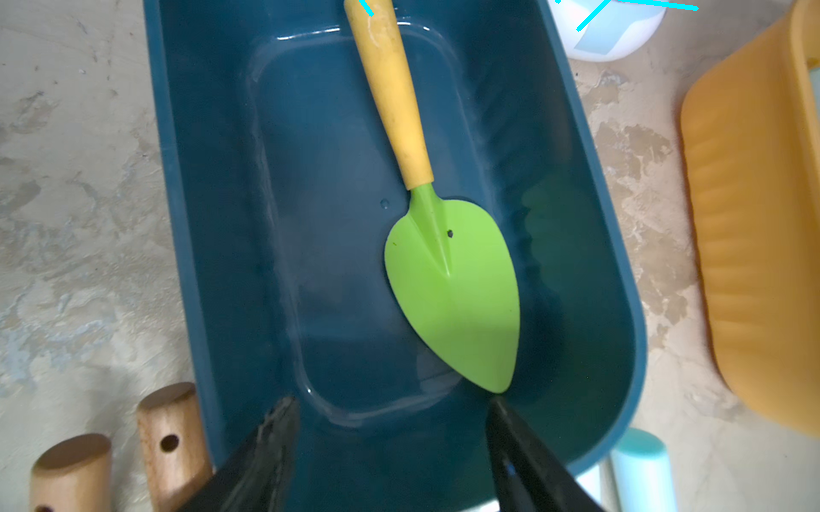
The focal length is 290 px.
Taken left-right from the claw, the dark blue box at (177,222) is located 8 cm left.
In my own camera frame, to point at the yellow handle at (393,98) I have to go up.
